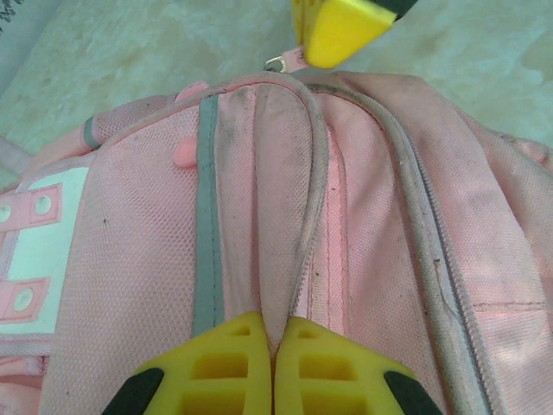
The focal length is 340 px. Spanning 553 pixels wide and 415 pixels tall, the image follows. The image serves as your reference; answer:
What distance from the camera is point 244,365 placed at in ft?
0.234

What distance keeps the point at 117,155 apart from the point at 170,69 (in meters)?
0.244

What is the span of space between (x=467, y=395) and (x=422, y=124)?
96mm

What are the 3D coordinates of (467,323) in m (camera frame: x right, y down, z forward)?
(0.055, 0.032, 0.094)

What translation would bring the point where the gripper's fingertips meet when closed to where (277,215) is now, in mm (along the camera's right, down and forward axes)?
(1, -33, 15)

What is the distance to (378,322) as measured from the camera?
10.5cm

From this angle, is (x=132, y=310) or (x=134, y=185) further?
(x=134, y=185)

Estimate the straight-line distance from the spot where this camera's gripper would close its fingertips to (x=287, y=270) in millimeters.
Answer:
18

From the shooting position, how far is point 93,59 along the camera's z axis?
43.5cm

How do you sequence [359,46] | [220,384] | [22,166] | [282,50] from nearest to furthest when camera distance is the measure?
[220,384] → [359,46] → [282,50] → [22,166]

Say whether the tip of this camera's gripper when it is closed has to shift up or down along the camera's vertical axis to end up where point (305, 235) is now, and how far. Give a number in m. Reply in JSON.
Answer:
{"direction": "up", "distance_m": 0.027}

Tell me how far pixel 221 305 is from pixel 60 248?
130mm

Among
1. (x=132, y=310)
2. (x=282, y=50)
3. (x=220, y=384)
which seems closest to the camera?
(x=220, y=384)

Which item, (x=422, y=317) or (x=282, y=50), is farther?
(x=282, y=50)

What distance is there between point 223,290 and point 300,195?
4.1 cm

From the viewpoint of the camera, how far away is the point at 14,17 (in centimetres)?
49.2

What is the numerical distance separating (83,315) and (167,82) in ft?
0.969

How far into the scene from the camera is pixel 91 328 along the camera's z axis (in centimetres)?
13.0

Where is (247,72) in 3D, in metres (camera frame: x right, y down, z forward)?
(-0.023, -0.134, 0.329)

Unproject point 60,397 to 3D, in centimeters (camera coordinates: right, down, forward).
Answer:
(-7.8, 6.9, 12.4)

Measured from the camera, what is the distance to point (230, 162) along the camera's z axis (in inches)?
5.21

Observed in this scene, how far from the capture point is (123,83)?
1.287ft

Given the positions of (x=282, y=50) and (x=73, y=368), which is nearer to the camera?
(x=73, y=368)

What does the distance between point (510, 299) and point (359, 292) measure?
4.6 centimetres

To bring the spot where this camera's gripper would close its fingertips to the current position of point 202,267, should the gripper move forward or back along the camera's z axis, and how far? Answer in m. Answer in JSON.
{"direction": "forward", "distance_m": 0.028}

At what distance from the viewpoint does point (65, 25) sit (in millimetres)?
500

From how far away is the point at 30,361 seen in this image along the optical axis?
6.94 inches
